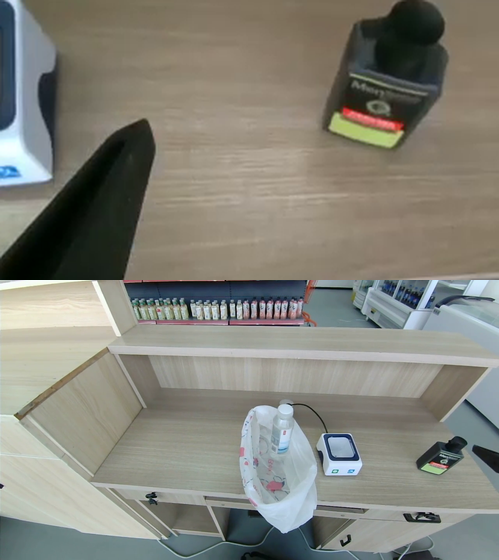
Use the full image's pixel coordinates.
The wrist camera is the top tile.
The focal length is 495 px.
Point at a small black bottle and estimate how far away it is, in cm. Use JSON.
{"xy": [387, 85], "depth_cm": 30.7}
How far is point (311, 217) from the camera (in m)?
0.371
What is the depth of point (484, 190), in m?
0.401
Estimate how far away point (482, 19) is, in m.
0.464
